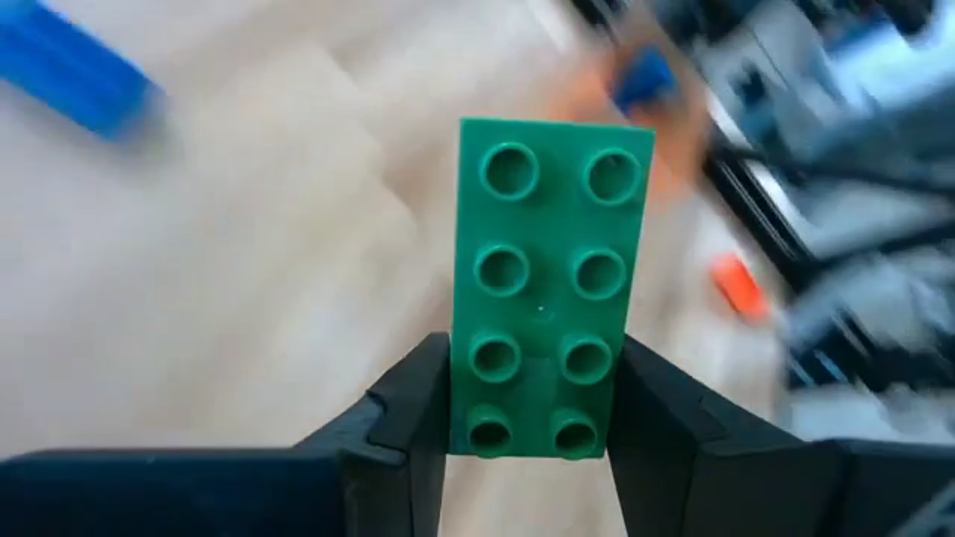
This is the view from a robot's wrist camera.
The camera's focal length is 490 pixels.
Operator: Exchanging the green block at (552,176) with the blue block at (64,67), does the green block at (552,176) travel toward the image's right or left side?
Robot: left
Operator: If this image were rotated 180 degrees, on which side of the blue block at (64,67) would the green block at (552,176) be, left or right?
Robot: left
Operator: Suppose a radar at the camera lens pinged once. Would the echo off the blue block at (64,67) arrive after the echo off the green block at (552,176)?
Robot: yes
